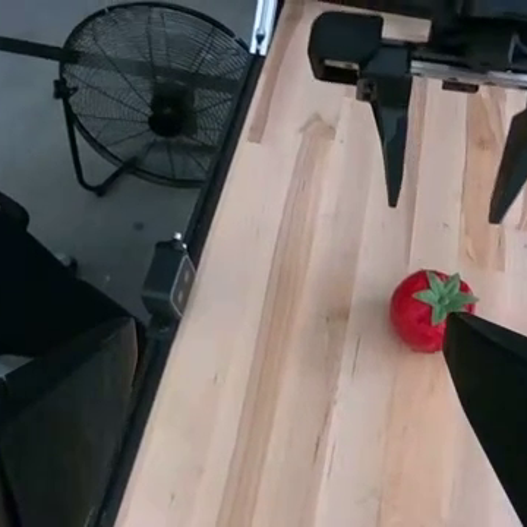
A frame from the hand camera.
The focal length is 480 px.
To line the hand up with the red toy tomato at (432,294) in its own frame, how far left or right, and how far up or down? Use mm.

Go 121 mm to the right and 95 mm down.

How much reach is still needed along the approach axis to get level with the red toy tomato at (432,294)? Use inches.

9.1 in from the fingertips.

